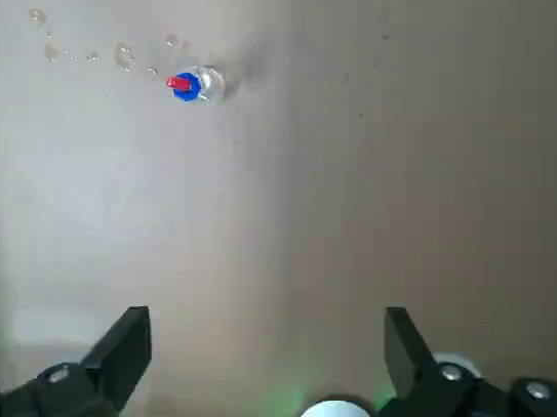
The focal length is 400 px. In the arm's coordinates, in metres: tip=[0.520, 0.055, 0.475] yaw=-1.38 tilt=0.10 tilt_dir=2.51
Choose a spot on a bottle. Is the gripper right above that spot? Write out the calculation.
Bottle: at (201, 83)
Going straight down, the gripper lands at: (310, 151)
Gap right in the picture ≈ -0.139 m
Gap up in the picture ≈ 0.102 m
Picture right, in the arm's axes = (cos(yaw), sin(yaw)) = (cos(-1.38), sin(-1.38)) = (0.190, -0.982)
Picture up, in the arm's axes = (-sin(yaw), cos(yaw)) = (0.982, 0.190)
Move = gap right · picture right + gap up · picture up = -0.139 · (0.190, -0.982) + 0.102 · (0.982, 0.190) = (0.074, 0.156) m
Goal = tip + move = (0.520, 0.055) + (0.074, 0.156) = (0.594, 0.211) m
Distance to move = √(0.074² + 0.156²) = 0.173 m
Lined up (within 0.02 m)? 0.173 ≥ 0.02, so no
